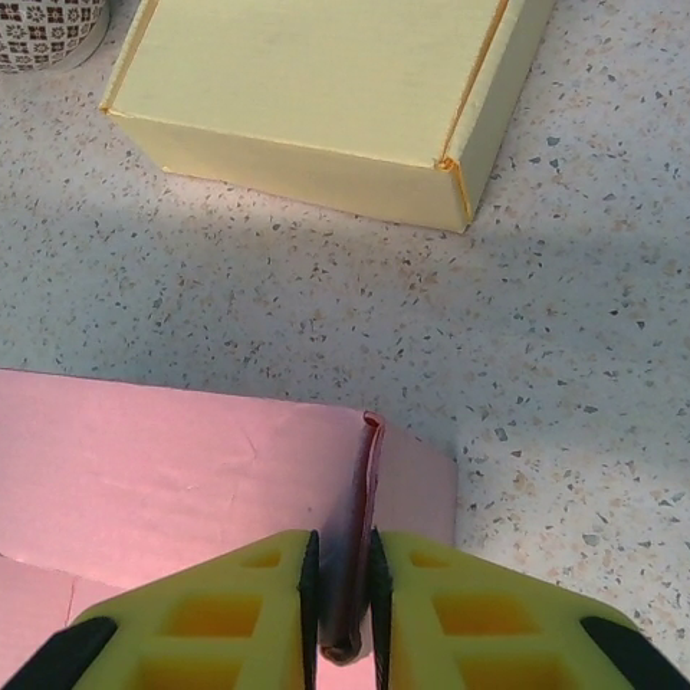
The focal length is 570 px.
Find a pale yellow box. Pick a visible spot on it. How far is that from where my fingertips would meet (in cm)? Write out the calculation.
Where the fingertips would meet: pixel (345, 559), depth ≈ 9.3 cm
Pale yellow box: pixel (355, 107), depth ≈ 18.1 cm
Forward = object depth - fingertip depth = 18.1 - 9.3 = 8.8 cm
Right of the fingertips ≈ 0.5 cm
Down from the fingertips ≈ -11.3 cm
Total distance = √(forward² + right² + down²) = √(8.8² + 0.5² + (-11.3)²) = 14.3 cm
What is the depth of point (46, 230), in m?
0.283
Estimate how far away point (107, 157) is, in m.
0.279
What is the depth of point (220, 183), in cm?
24.9
